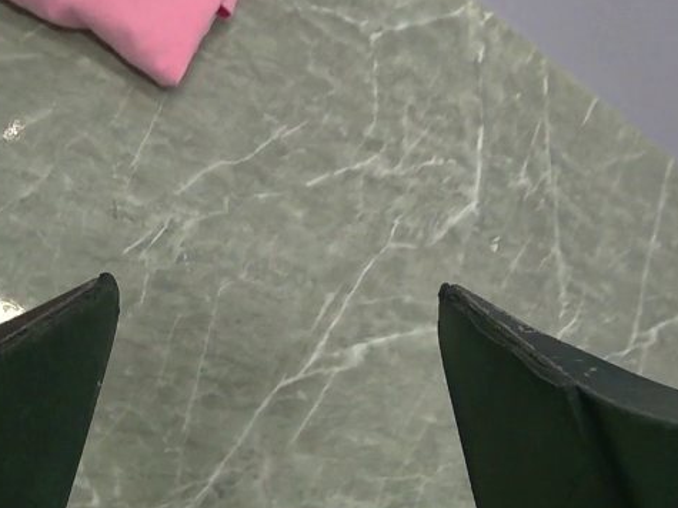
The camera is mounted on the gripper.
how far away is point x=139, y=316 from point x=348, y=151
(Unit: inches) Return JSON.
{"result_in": 9}
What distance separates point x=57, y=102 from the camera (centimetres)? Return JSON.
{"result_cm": 34}
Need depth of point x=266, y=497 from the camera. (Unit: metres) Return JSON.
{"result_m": 0.35}
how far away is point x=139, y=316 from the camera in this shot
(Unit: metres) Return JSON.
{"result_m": 0.33}
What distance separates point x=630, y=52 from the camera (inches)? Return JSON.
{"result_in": 25}
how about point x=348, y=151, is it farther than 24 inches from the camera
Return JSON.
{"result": false}
